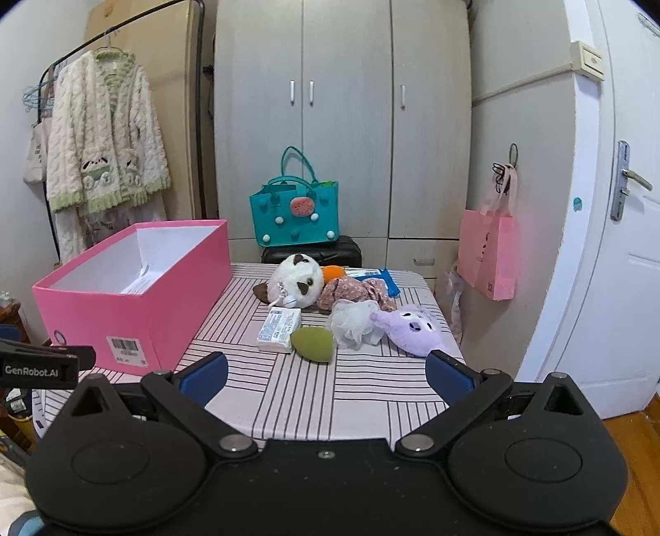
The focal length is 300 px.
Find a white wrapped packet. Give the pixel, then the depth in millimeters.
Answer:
(279, 326), 382 millimeters

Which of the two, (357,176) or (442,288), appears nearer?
(357,176)

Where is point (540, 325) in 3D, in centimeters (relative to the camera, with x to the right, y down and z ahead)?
(61.2, 11.5, 71.7)

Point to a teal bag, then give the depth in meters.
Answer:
[295,221], 1.067 meters

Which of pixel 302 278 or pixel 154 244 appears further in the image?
pixel 154 244

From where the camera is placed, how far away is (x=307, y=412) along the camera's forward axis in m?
0.284

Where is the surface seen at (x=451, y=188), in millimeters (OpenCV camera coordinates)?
(539, -418, 1199)

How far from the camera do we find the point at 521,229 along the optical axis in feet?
2.642

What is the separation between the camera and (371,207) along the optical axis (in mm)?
1232

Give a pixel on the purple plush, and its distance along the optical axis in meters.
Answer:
(413,330), 0.355 meters

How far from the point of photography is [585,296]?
652mm

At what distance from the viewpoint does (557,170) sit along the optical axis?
599mm

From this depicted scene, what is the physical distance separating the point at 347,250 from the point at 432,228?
444 millimetres

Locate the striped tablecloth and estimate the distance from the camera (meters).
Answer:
[330,396], 0.305 meters

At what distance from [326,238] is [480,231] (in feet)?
1.830

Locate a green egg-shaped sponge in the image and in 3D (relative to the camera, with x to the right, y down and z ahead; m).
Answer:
(314, 344), at (-0.013, 0.067, 0.345)

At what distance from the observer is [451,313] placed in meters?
1.256

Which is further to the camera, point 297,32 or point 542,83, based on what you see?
point 297,32

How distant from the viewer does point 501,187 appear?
863mm

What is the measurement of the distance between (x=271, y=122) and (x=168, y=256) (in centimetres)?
79.0

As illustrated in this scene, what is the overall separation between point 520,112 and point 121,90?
4.791 feet

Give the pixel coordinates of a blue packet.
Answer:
(383, 276)

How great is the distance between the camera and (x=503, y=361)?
0.900m
